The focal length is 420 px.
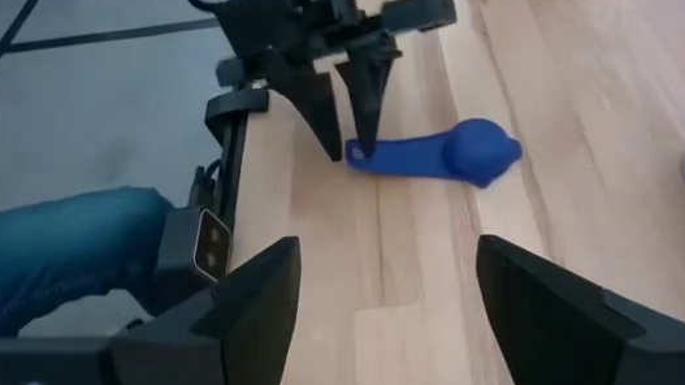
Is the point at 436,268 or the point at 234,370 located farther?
the point at 436,268

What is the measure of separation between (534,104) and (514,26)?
0.324 ft

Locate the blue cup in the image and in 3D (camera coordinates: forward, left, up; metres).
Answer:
(441, 154), at (0.326, -0.077, 0.030)

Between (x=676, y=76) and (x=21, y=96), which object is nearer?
(x=676, y=76)

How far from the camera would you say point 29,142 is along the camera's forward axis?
1.58m

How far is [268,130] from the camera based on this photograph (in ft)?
1.22

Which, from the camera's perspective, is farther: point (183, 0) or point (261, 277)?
point (183, 0)

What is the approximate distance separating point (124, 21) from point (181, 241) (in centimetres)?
205.2

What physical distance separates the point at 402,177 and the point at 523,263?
0.24 metres

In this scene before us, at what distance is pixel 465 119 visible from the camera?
0.34m

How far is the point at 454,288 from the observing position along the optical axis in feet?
0.90

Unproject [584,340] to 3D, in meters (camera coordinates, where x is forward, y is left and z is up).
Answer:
(0.065, -0.038, -0.023)

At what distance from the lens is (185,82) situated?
1623 mm

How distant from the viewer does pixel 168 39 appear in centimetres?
178.3

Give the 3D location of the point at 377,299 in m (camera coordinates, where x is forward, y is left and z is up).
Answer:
(0.279, -0.023, -0.071)

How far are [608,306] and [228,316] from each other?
0.06 metres

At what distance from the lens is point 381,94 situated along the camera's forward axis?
0.30 m

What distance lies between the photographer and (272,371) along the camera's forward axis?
0.08 meters
